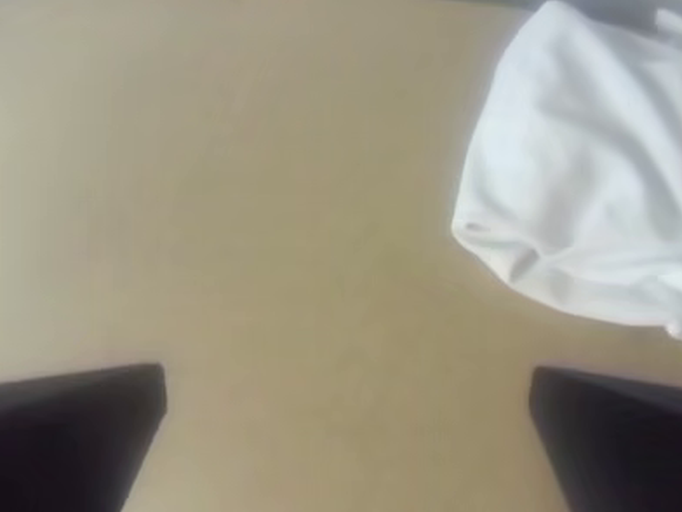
Q1. If I drew a straight line from the spot at pixel (303, 296) to the spot at pixel (660, 455), how long would it be? In cm, please. Reply in plain English.
A1. 34.9 centimeters

Q2. Less than 60 centimeters from the camera: is that where the spot at pixel (303, 296) is? (yes/no)
A2. yes

Q3. Could you check which is nearer to the camera, the spot at pixel (96, 202) or the spot at pixel (529, 65)? Reply in plain English.
A3. Going with the spot at pixel (529, 65).

Q4. Which sits further from the lens, the spot at pixel (197, 54) or the spot at pixel (562, 354)? Reply in plain English.
A4. The spot at pixel (197, 54), I'd say.

